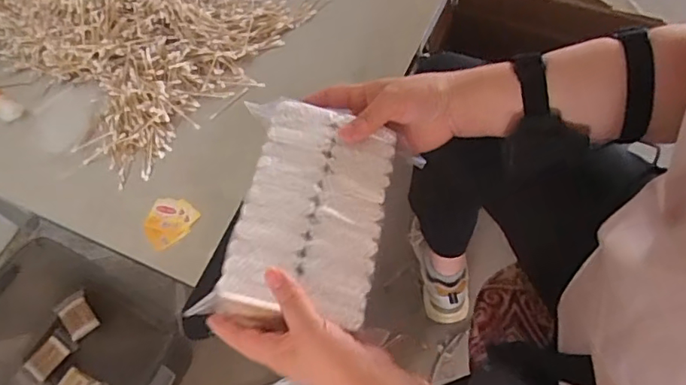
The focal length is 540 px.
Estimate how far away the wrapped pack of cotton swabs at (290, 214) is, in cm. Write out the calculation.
Edges: (319, 107), (277, 327)
Real size ≈ 18.8 cm
Apparent size = √((319 - 277)² + (327 - 107)²) = 224 px
Distance = focal length × real size / apparent size = 540 × 18.8 / 224 = 45.3 cm
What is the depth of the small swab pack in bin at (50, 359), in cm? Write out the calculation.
Edges: (62, 342), (32, 374)
Real size ≈ 8.8 cm
Apparent size = √((62 - 32)² + (374 - 342)²) = 44 px
Distance = focal length × real size / apparent size = 540 × 8.8 / 44 = 108.0 cm
